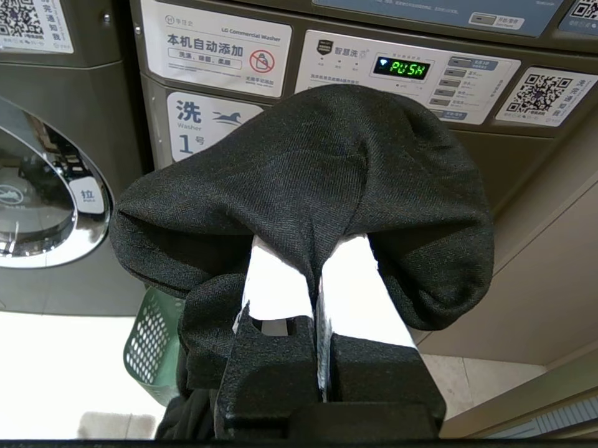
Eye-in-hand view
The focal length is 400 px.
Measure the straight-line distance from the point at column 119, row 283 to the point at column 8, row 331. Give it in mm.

421

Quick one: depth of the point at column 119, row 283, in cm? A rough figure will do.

104

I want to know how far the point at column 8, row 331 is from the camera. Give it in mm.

1135

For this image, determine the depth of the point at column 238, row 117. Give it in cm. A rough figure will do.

60

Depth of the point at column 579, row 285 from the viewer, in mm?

977

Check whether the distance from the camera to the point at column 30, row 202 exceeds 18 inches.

Yes.

